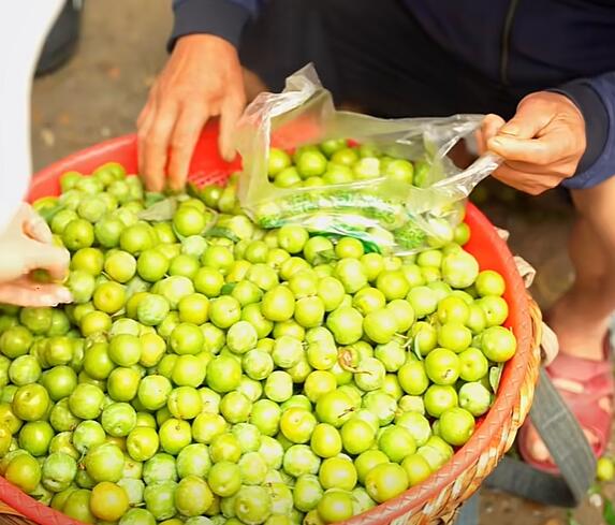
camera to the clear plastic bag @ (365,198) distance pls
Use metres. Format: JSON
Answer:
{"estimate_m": 1.423}
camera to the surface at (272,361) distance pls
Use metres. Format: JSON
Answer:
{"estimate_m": 1.303}
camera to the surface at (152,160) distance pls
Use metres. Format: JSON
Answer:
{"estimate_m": 1.453}
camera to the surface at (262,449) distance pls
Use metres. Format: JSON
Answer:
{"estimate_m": 1.265}
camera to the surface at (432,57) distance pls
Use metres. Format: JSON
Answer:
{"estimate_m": 1.673}
